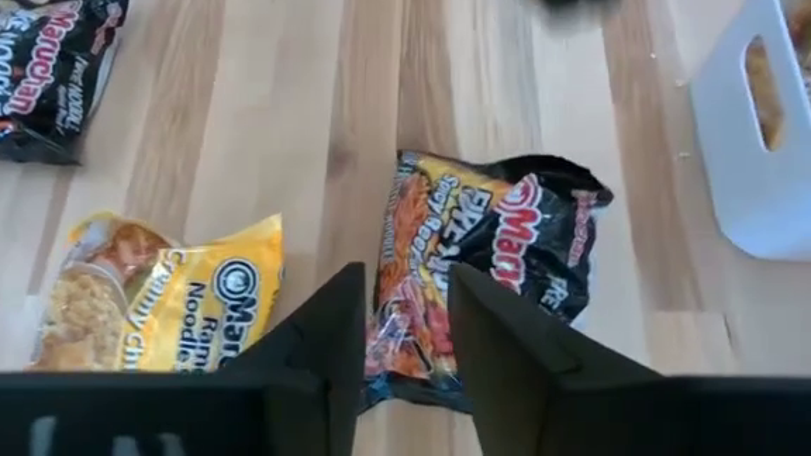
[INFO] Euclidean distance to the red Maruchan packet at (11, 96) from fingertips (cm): 31
